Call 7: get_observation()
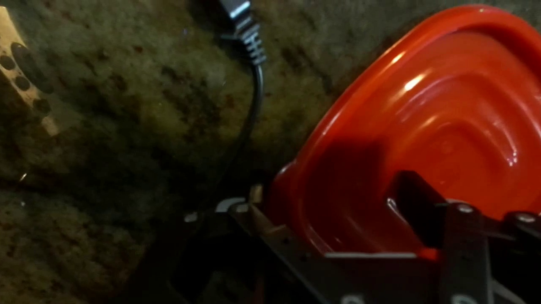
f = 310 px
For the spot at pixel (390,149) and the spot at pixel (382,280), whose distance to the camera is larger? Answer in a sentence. The spot at pixel (390,149), it's more distant.
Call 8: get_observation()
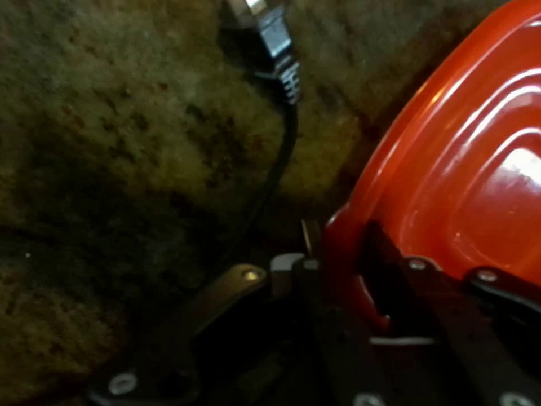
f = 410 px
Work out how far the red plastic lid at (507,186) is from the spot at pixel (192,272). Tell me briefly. Around 14.7 cm.
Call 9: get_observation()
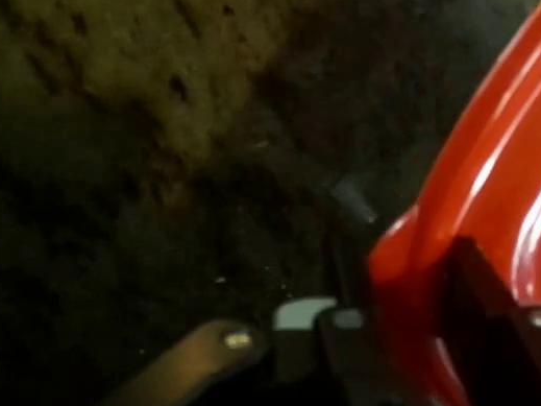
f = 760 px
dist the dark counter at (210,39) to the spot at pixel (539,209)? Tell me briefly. Just about 15.2 cm.
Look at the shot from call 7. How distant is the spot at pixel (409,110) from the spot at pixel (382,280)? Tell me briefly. roughly 9.2 cm
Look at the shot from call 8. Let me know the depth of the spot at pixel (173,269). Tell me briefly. Approximately 19.3 cm.
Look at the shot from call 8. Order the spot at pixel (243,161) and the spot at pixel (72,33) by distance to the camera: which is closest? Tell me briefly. Should be the spot at pixel (72,33).
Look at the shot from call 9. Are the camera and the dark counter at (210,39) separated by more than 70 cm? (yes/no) no
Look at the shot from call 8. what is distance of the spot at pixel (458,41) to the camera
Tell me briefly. Maybe 17.7 cm.
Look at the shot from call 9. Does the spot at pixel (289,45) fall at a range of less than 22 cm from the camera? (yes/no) no
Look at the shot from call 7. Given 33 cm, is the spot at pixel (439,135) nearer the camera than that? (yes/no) yes
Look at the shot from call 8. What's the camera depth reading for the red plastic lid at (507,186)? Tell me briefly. Depth: 18.5 cm.
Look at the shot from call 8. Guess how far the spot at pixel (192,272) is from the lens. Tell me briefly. About 19.5 cm.
